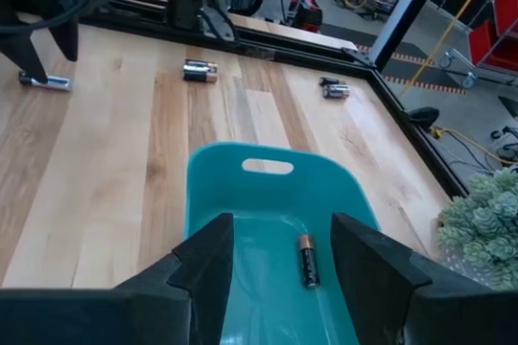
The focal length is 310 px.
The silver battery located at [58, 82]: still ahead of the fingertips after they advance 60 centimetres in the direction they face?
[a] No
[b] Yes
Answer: a
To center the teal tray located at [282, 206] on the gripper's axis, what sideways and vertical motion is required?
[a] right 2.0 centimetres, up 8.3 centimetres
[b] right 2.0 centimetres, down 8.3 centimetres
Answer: b
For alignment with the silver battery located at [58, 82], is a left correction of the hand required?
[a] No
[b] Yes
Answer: b
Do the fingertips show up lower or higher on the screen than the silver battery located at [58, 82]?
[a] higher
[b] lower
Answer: b
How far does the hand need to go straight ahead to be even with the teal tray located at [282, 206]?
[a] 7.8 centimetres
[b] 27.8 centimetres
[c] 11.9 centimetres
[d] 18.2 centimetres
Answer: d
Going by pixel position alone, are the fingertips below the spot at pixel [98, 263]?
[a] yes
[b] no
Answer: b
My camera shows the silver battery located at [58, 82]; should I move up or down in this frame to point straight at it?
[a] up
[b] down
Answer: a
